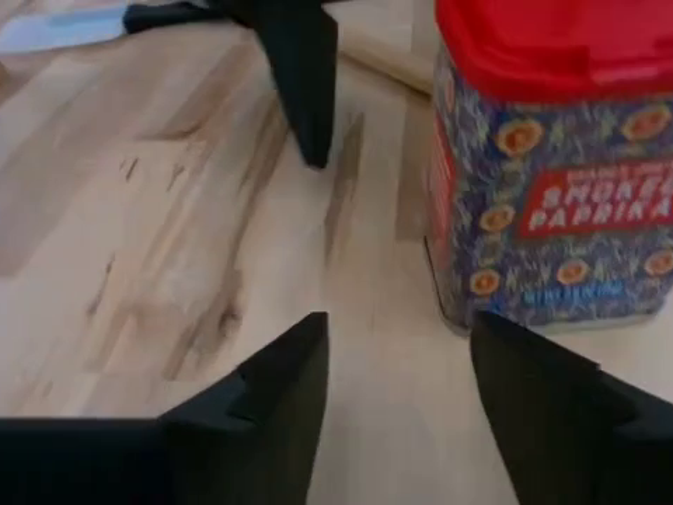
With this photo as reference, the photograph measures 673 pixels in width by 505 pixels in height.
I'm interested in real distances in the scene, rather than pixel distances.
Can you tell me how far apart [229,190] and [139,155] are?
0.057 m

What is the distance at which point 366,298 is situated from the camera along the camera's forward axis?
14.6cm

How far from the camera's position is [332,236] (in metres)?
0.167

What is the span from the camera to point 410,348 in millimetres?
132

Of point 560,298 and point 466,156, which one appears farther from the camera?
point 560,298

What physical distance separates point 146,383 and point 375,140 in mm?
136

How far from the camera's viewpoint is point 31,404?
0.132 metres

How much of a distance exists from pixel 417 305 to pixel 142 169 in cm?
14.1

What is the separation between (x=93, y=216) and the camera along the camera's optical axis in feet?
0.614

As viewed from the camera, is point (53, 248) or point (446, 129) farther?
point (53, 248)

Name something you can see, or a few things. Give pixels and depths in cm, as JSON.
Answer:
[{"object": "tin", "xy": [582, 156], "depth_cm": 8.6}]

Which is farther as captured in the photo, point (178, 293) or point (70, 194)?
point (70, 194)

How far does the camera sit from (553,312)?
123 millimetres

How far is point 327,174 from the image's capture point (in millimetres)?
192

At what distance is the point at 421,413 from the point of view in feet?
0.390

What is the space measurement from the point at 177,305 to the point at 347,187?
7.9 cm

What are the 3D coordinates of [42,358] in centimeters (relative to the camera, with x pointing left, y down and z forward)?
(9.2, 3.3, 14.3)

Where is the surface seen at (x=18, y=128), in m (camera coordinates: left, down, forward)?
(0.168, -0.066, 0.243)
